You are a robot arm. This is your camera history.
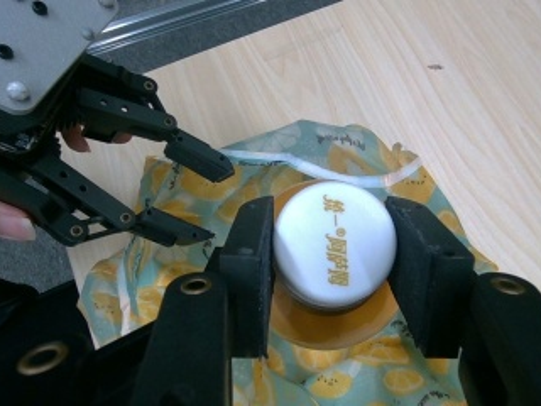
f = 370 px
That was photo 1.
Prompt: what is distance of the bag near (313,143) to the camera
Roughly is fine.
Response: 250 millimeters

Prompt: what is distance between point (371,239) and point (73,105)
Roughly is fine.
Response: 171 millimeters

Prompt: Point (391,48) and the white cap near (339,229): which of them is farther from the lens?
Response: Point (391,48)

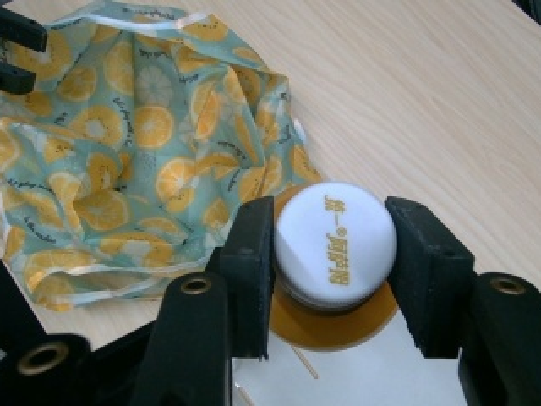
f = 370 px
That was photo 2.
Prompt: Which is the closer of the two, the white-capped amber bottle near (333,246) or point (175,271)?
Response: The white-capped amber bottle near (333,246)

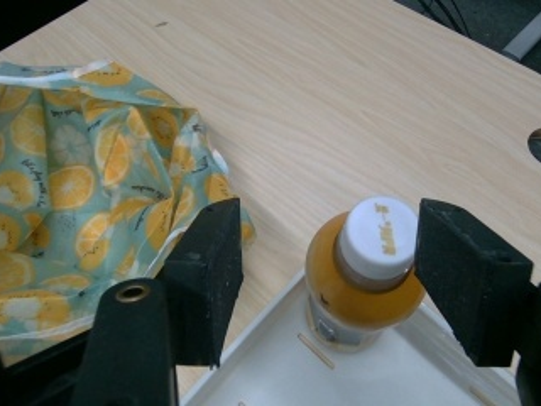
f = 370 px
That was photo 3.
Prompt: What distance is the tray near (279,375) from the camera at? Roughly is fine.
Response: 270 millimeters

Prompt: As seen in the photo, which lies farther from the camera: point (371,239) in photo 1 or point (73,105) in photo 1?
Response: Point (73,105) in photo 1

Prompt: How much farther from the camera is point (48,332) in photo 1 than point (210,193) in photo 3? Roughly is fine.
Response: 119 millimeters

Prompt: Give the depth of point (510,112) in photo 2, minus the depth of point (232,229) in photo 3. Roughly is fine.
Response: 279 millimeters

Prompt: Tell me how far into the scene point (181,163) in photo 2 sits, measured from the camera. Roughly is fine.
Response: 366 millimeters

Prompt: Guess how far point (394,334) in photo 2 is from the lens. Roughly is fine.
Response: 313 millimeters

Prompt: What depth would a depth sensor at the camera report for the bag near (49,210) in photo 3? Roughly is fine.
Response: 334 millimeters

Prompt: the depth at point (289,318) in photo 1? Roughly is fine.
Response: 104 millimeters

